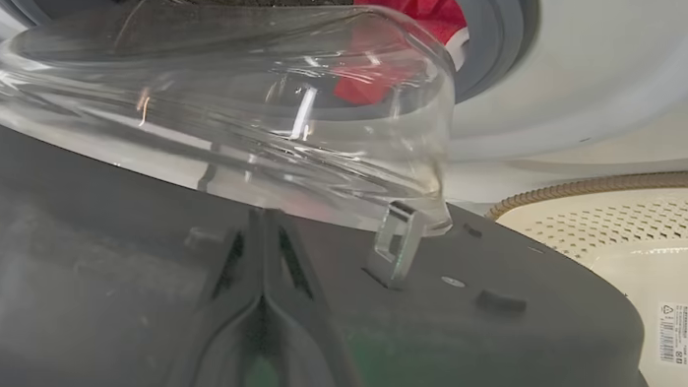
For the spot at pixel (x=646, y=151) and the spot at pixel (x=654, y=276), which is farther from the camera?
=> The spot at pixel (x=654, y=276)
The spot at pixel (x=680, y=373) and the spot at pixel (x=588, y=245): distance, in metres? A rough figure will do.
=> Approximately 0.15 metres
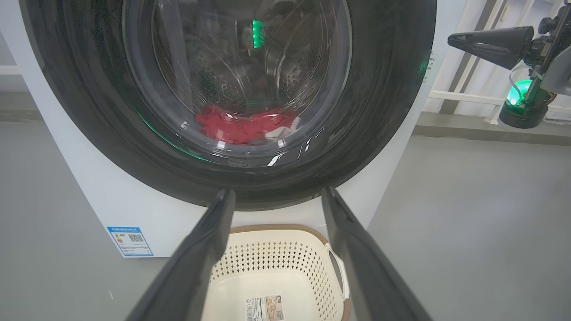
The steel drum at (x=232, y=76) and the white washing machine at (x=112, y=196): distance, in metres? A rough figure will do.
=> Approximately 0.30 metres
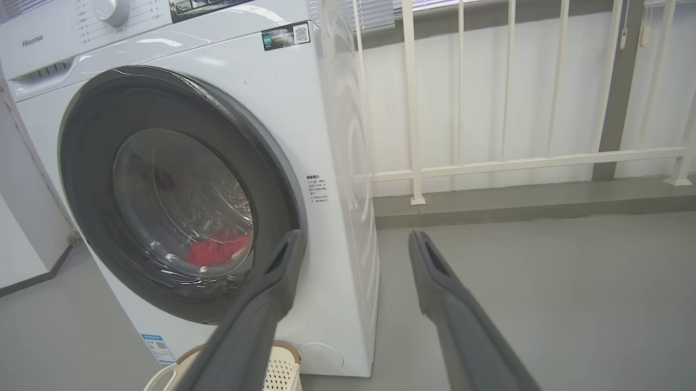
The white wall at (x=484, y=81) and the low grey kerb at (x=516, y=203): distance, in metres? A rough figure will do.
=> Approximately 0.47 metres
